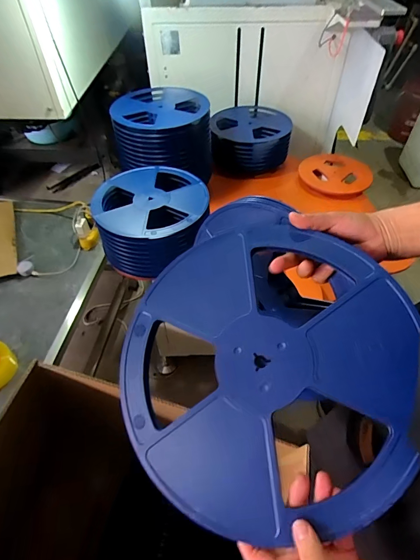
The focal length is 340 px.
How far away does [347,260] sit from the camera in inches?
14.89

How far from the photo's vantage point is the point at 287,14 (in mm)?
1123

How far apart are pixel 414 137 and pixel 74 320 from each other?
1964mm

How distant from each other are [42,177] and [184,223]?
59.96 inches

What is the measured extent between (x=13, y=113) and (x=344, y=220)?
980 mm

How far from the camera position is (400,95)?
2092 millimetres

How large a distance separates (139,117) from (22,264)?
56.2cm

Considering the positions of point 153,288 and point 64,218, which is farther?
point 64,218

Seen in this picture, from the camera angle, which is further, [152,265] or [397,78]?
[397,78]

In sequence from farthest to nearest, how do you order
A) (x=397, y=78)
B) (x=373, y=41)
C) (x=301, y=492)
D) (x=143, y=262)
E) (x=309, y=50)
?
1. (x=397, y=78)
2. (x=309, y=50)
3. (x=373, y=41)
4. (x=143, y=262)
5. (x=301, y=492)

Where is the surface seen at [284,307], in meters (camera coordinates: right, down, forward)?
(0.110, 0.040, 0.497)

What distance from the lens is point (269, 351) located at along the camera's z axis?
364 millimetres

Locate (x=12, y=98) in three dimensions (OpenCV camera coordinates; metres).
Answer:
(-0.546, -0.502, 0.931)

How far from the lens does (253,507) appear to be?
1.062ft

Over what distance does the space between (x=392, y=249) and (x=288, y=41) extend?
1098 millimetres

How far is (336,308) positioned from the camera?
1.181 feet

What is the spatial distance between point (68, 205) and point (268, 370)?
105.7cm

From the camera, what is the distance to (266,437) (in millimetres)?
339

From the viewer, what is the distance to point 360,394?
0.324 meters

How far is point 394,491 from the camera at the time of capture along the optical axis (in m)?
0.297

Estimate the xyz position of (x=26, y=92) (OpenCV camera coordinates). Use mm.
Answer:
(-501, -511, 917)

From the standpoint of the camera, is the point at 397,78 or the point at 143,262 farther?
the point at 397,78

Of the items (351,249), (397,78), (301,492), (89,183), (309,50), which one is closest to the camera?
(301,492)
